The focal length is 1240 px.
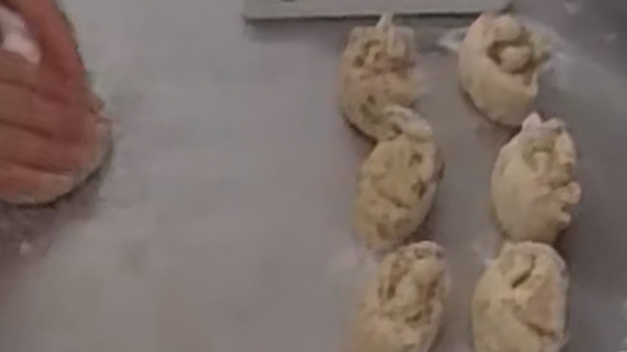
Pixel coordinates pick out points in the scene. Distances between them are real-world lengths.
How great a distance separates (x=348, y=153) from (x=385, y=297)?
0.491 ft

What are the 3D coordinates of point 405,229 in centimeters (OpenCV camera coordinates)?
(4.6, 2.7, 62.9)

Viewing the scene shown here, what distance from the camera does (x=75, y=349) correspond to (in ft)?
1.950

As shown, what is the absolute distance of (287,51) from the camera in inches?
30.63

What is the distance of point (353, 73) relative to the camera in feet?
2.297

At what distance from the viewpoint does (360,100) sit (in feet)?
2.275

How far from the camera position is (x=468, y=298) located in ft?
1.947

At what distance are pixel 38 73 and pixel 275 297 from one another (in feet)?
0.540

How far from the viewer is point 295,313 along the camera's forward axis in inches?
23.63

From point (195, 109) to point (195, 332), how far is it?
0.170m

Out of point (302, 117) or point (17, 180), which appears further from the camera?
point (302, 117)

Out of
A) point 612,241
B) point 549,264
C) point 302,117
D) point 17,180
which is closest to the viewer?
point 549,264

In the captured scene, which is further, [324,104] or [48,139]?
[324,104]

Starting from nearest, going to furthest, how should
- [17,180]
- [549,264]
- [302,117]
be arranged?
[549,264]
[17,180]
[302,117]

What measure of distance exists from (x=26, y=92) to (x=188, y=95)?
0.433 ft

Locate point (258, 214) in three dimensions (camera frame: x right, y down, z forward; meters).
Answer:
(-0.028, 0.019, 0.625)

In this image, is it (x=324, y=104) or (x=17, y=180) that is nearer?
(x=17, y=180)

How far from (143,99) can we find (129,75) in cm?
1.6

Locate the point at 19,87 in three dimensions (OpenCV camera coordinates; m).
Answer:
(-0.147, -0.044, 0.616)

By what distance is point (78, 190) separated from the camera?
2.166ft

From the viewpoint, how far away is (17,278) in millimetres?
619

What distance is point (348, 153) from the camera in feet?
2.283

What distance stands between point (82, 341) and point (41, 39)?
0.574 ft
